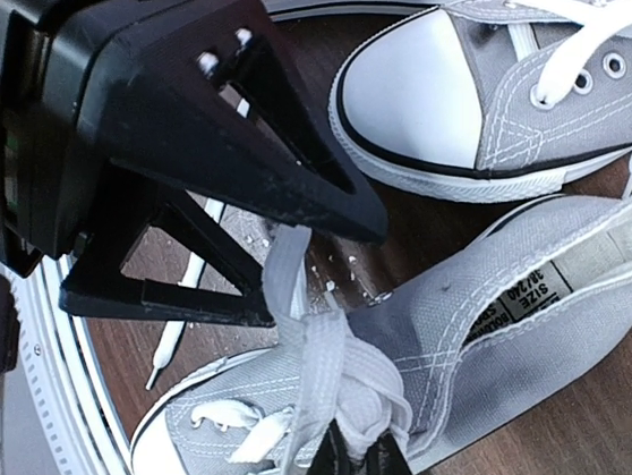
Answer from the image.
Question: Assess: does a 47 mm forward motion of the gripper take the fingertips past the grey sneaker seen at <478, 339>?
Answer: Yes.

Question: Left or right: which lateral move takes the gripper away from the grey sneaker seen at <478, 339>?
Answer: Left.

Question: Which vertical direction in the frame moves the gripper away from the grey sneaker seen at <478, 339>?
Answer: Down.

